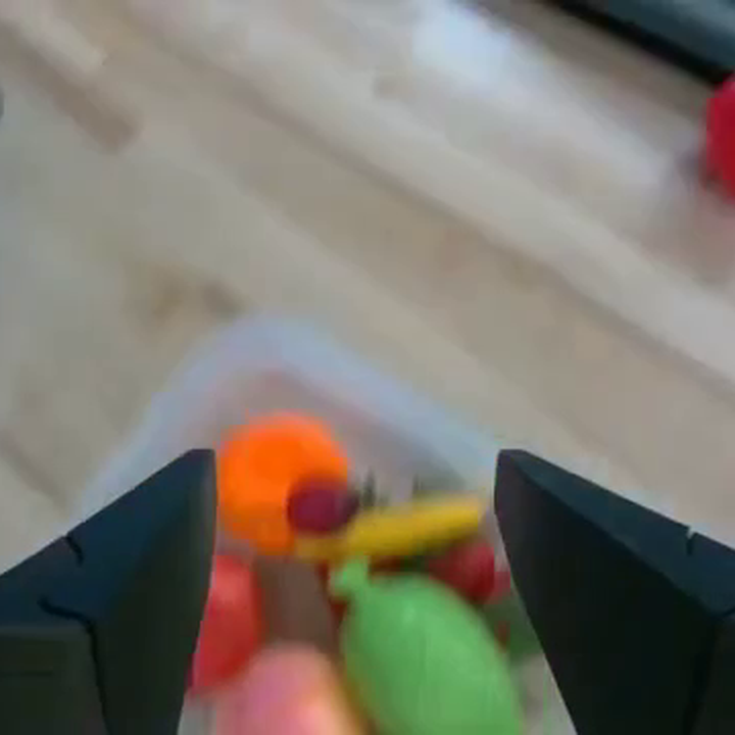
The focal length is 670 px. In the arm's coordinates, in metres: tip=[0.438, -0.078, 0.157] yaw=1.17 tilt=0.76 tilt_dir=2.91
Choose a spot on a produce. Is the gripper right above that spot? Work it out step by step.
Produce: pixel (364, 593)
Spot straight below the gripper: (405, 560)
Gap right in the picture ≈ -0.014 m
Gap up in the picture ≈ -0.011 m
Picture right, in the arm's axes = (cos(yaw), sin(yaw)) = (cos(1.17), sin(1.17)) = (0.390, 0.921)
Picture up, in the arm's axes = (-sin(yaw), cos(yaw)) = (-0.921, 0.390)
Move = gap right × picture right + gap up × picture up = -0.014 × (0.390, 0.921) + (-0.011) × (-0.921, 0.390) = (0.005, -0.017) m
New position = tip + move = (0.438, -0.078) + (0.005, -0.017) = (0.443, -0.095) m
Length of the move = √(0.005² + (-0.017)²) = 0.018 m
Lined up (within 0.02 m)? 0.018 < 0.02, so yes
